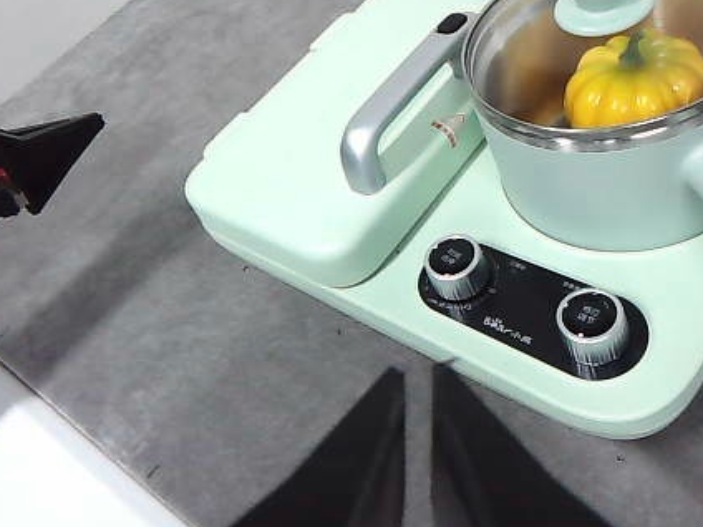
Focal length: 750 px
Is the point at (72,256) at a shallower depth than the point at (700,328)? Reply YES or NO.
NO
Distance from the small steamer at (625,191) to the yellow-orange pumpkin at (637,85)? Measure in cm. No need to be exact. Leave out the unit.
8
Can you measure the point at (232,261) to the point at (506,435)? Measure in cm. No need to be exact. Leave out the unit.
50
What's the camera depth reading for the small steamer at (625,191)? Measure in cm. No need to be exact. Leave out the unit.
35
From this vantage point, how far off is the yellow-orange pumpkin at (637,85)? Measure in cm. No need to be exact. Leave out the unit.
39
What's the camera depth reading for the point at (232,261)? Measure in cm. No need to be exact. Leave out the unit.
58
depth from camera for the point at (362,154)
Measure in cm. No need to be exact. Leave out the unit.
43
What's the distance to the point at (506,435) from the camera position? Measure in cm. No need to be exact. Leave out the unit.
10
